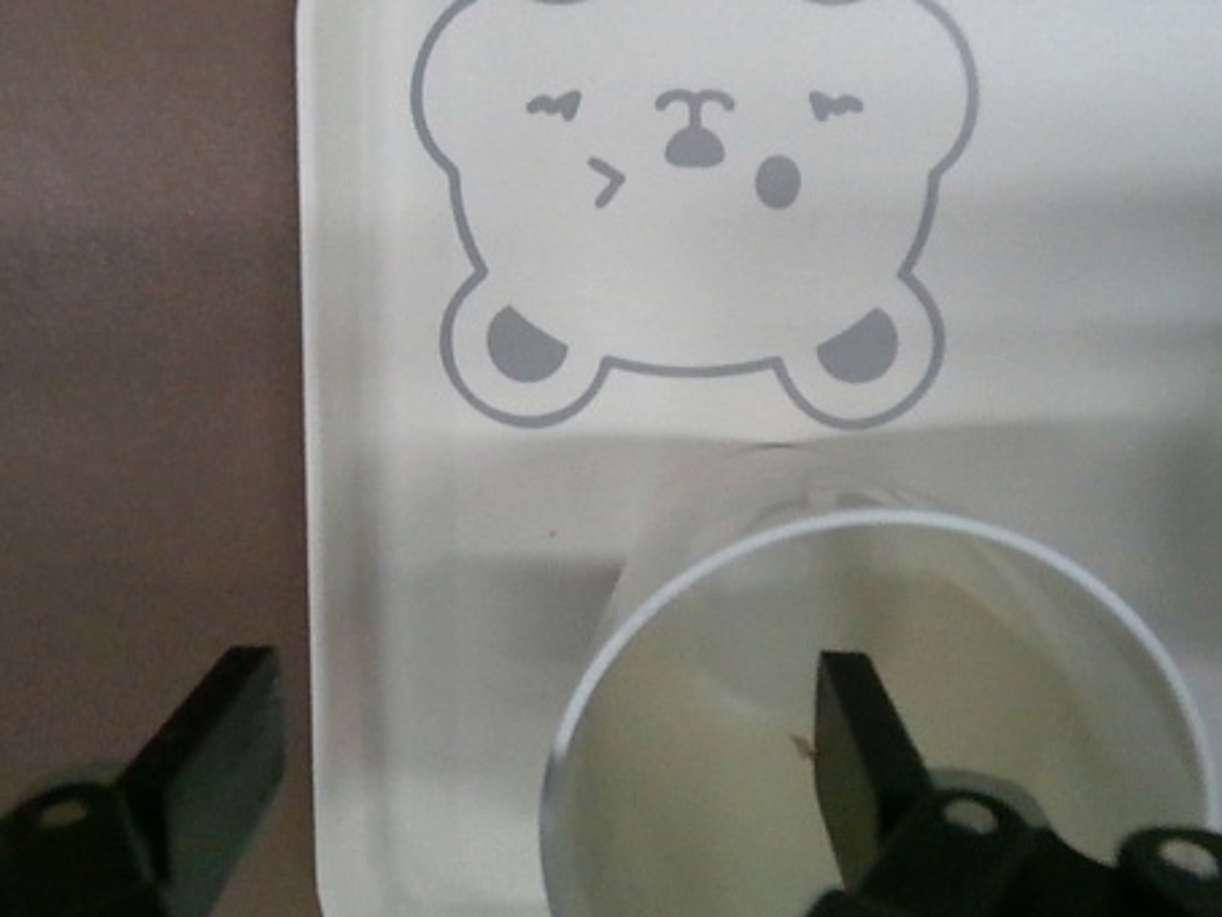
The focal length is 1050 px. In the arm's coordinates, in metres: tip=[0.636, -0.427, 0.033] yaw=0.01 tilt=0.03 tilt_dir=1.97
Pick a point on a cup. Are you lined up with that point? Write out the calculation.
Cup: at (686, 845)
Spot straight below the gripper: (547, 719)
Error right in the picture ≈ 0.021 m
Error up in the picture ≈ -0.016 m
Picture right, in the arm's axes = (cos(yaw), sin(yaw)) = (cos(0.01), sin(0.01)) = (1.000, 0.010)
Picture up, in the arm's axes = (-sin(yaw), cos(yaw)) = (-0.010, 1.000)
Move = error right × picture right + error up × picture up = 0.021 × (1.000, 0.010) + (-0.016) × (-0.010, 1.000) = (0.021, -0.016) m
Goal = tip + move = (0.636, -0.427) + (0.021, -0.016) = (0.657, -0.443) m
Length of the move = √(0.021² + (-0.016)²) = 0.026 m
Lined up (within 0.02 m)? 0.026 ≥ 0.02, so no
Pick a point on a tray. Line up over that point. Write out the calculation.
Tray: at (1015, 171)
Spot straight below the gripper: (547, 719)
Error right in the picture ≈ 0.086 m
Error up in the picture ≈ 0.087 m
Picture right, in the arm's axes = (cos(yaw), sin(yaw)) = (cos(0.01), sin(0.01)) = (1.000, 0.010)
Picture up, in the arm's axes = (-sin(yaw), cos(yaw)) = (-0.010, 1.000)
Move = error right × picture right + error up × picture up = 0.086 × (1.000, 0.010) + 0.087 × (-0.010, 1.000) = (0.085, 0.088) m
Goal = tip + move = (0.636, -0.427) + (0.085, 0.088) = (0.721, -0.339) m
Length of the move = √(0.085² + 0.088²) = 0.122 m
Lined up before the move (within 0.02 m)? 0.122 ≥ 0.02, so no
